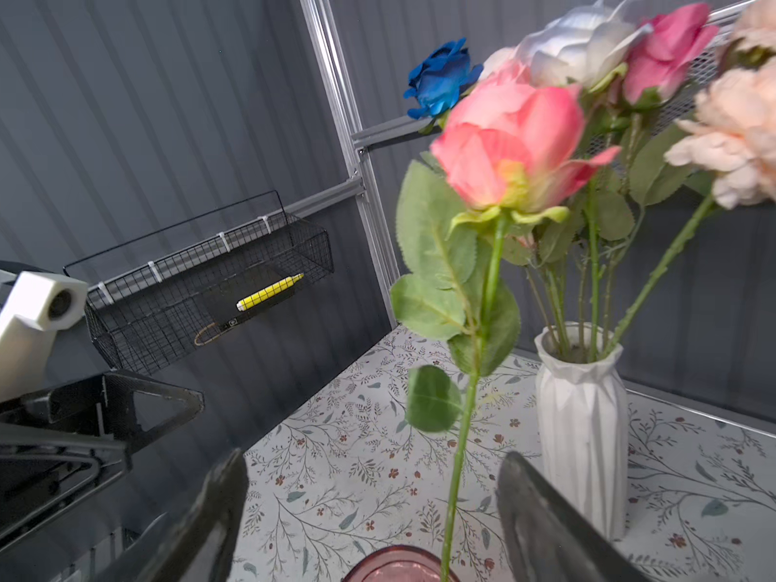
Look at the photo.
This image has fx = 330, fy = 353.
> To retreat from the white vase at (581, 391), should a gripper at the image's centre head right or left in the picture?
left
> With the gripper at the image centre, which of its sides is more likely to bump the thin green stem at (687, 231), left or right?
right
